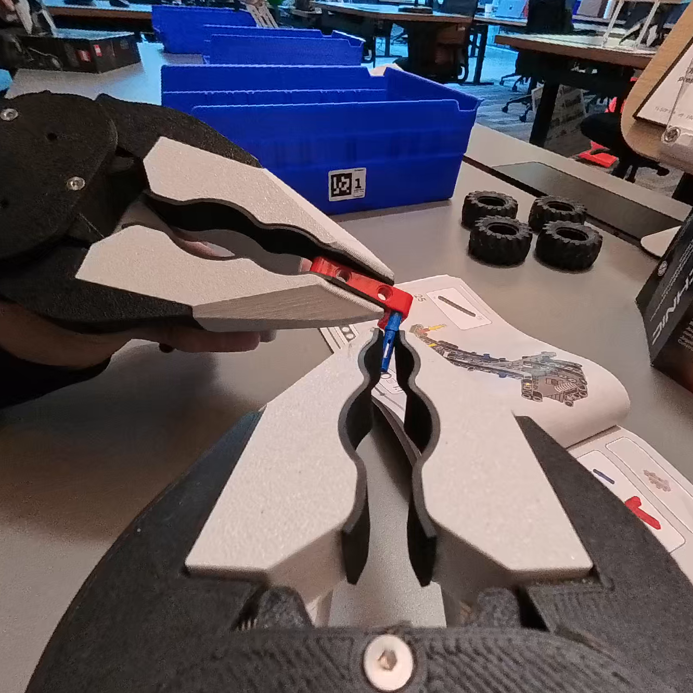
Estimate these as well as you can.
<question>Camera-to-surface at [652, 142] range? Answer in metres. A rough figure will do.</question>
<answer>0.35 m.</answer>
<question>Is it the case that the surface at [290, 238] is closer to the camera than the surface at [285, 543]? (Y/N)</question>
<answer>N.</answer>
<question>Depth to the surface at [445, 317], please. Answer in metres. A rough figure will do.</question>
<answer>0.31 m.</answer>
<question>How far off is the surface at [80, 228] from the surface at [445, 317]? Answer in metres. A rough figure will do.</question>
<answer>0.23 m.</answer>
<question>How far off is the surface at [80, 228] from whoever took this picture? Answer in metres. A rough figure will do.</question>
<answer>0.16 m.</answer>
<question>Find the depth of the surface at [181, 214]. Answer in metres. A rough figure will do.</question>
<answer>0.16 m.</answer>
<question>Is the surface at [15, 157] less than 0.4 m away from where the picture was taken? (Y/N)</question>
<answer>Y.</answer>
